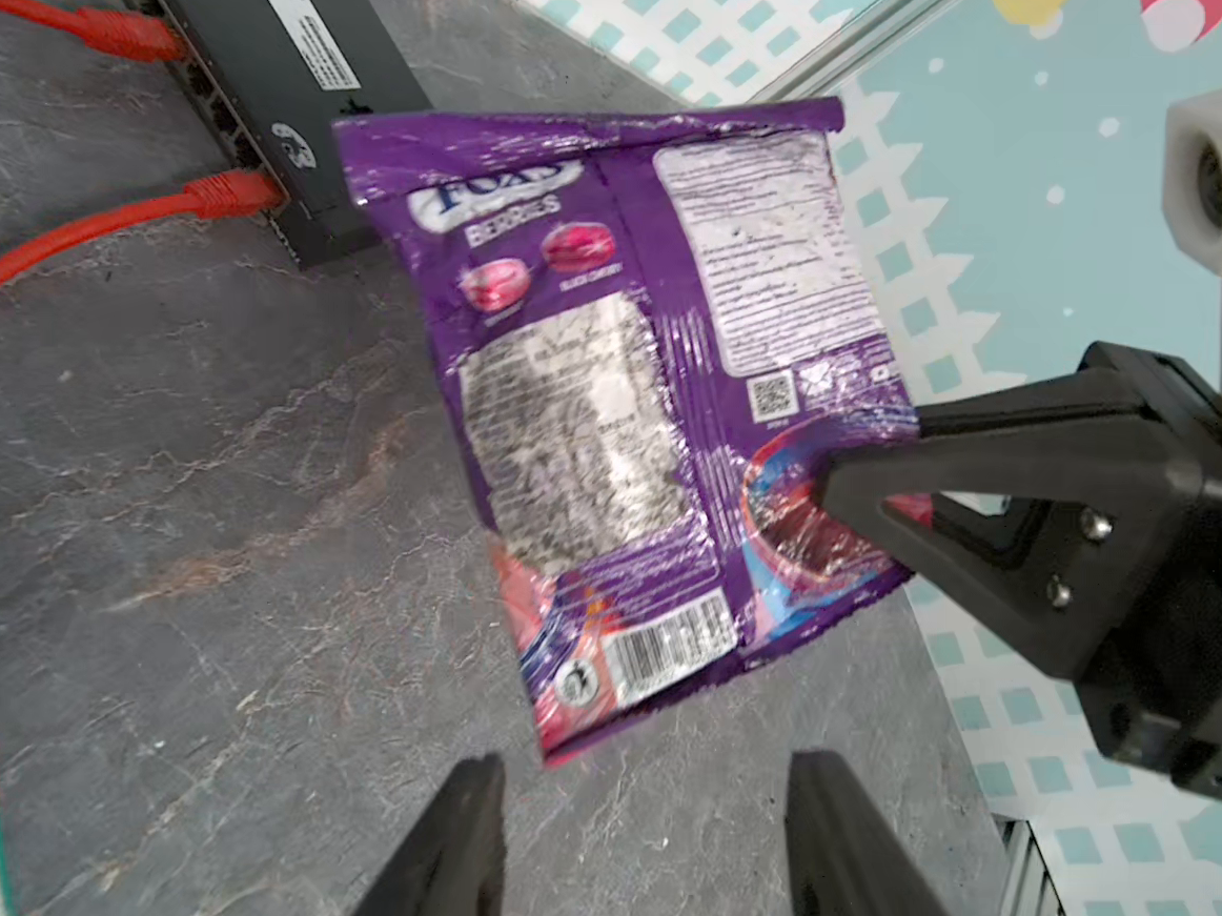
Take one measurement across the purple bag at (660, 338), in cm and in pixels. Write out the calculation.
Real span ≈ 14.3 cm
Edges: (585, 117), (771, 658)
Span in pixels = √((771 - 585)² + (658 - 117)²) = 572 px
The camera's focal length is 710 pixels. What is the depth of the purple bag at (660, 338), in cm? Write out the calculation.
Depth = focal length · real span / span in pixels = 710 · 14.3 / 572 = 17.8 cm
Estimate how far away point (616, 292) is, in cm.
17.2
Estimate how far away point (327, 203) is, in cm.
27.3
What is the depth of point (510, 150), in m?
0.18
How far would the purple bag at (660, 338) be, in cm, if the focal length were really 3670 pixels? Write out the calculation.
Depth = focal length · real span / span in pixels = 3670 · 14.3 / 572 = 91.8 cm
